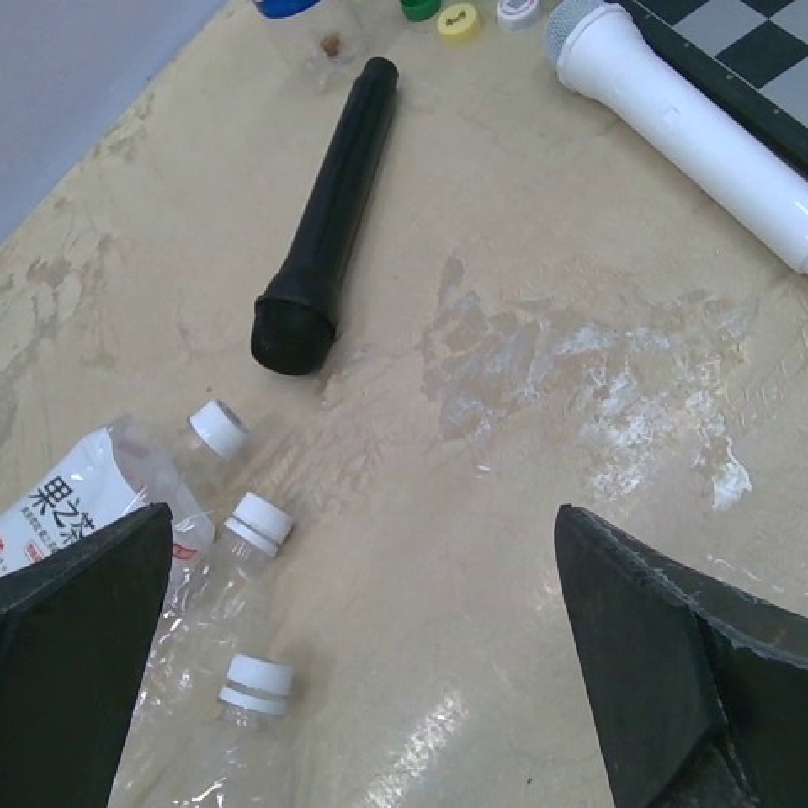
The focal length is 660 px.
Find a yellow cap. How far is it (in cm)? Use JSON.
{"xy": [451, 32], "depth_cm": 45.4}
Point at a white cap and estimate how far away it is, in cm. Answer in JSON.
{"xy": [212, 421], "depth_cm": 34.3}
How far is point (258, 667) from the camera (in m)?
0.296
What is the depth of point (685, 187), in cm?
36.1
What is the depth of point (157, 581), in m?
0.137
